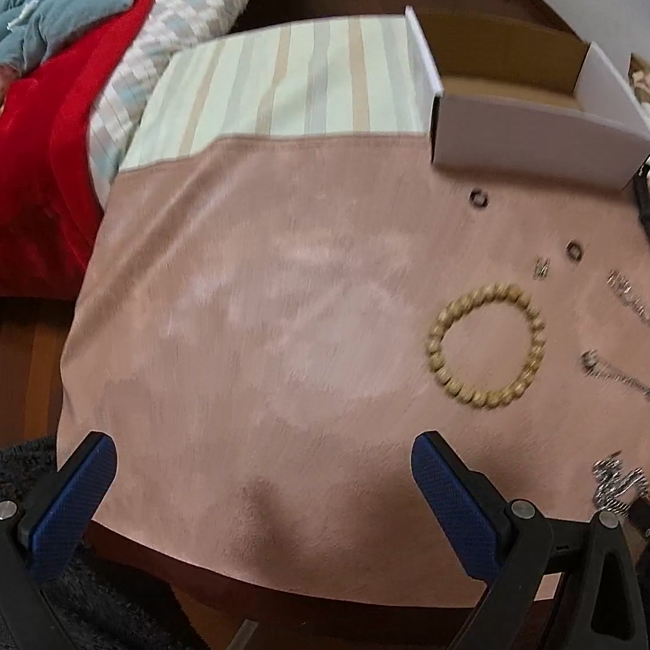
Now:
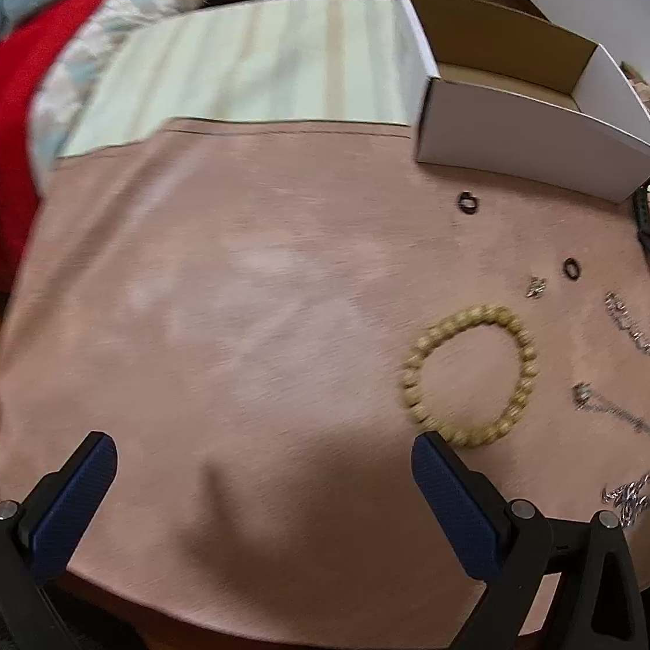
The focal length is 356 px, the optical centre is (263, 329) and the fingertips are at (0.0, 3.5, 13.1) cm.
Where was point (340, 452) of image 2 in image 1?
[377, 412]
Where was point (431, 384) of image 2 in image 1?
[453, 352]
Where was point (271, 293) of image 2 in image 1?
[316, 281]
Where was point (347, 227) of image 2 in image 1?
[377, 224]
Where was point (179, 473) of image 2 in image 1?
[236, 438]
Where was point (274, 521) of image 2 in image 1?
[320, 478]
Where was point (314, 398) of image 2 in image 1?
[354, 366]
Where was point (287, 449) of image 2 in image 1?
[331, 410]
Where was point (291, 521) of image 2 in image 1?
[335, 477]
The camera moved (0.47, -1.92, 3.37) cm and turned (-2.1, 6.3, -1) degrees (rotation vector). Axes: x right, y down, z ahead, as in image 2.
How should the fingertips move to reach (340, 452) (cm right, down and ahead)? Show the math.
In image 1: (377, 412)
Lens distortion: small
Corrected for the turn = (377, 412) rotated by (2.1, -6.3, 1) degrees = (333, 398)
Shift in y = 398 − 452 = -54 px
Pixels from centre = 398 − 329 = 69 px
Depth = (focal length × move down − pixels from centre × move ahead) ÷ shift = (356 × (-1.92) − 69 × 3.37) ÷ (-54) = (-683.52 − 232.53) ÷ (-54) = -916.05 ÷ (-54) = 17.0 cm
Right of the camera ≈ 3.9 cm
Down from the camera ≈ 6.2 cm
Offset = (right, down, depth) − fingertips = (3.9, 6.2, 17.0) − (0.0, 3.5, 13.1) = (3.9, 2.7, 3.9) cm
Is that point where the fingertips would close? no
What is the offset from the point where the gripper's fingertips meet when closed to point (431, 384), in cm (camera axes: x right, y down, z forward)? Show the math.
In image 1: (453, 352)
Lens distortion: noticeable, but triangulation still works here
Corrected for the turn = (453, 352) rotated by (2.1, -6.3, 1) degrees = (405, 341)
Shift in y = 341 − 384 = -43 px
Pixels from centre = 341 − 329 = 12 px
Depth = (focal length × move down − pixels from centre × move ahead) ÷ shift = (356 × (-1.92) − 12 × 3.37) ÷ (-43) = (-683.52 − 40.44) ÷ (-43) = -723.96 ÷ (-43) = 16.8 cm
Right of the camera ≈ 8.7 cm
Down from the camera ≈ 2.8 cm
Offset = (right, down, depth) − fingertips = (8.7, 2.8, 16.8) − (0.0, 3.5, 13.1) = (8.7, -0.7, 3.7) cm
Is that point where the fingertips would close? no
